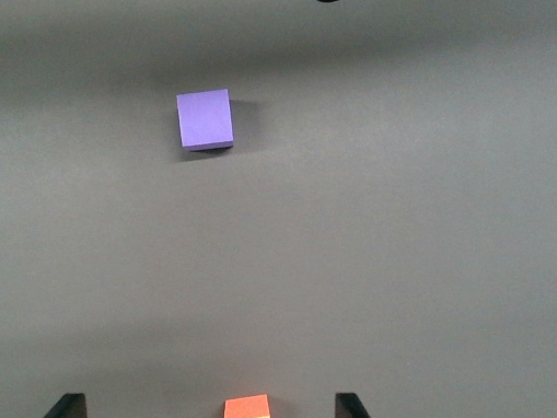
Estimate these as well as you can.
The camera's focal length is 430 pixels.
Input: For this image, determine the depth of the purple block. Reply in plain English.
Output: The distance between the lens and the purple block is 503 mm.
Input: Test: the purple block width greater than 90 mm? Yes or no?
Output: No.
